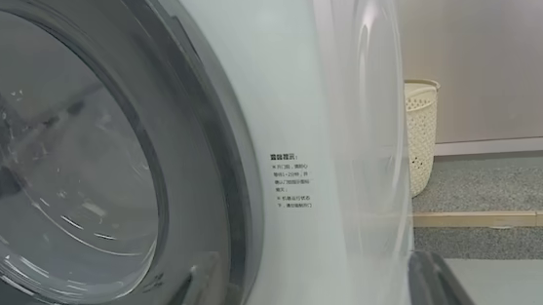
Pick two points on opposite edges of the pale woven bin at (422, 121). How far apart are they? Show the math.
True span ≈ 25.8 cm
Edges: (422, 80), (422, 190)
Span in the image = 190 − 80 = 110 px
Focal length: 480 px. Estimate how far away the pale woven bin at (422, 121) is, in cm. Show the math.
Depth = focal length × true span / span in the image = 480 × 25.8 / 110 = 112.6 cm
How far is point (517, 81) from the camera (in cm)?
122.8
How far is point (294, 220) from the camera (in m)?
0.405
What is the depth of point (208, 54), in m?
0.357
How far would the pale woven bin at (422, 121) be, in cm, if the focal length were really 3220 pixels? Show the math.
Depth = focal length × true span / span in the image = 3220 × 25.8 / 110 = 755.2 cm
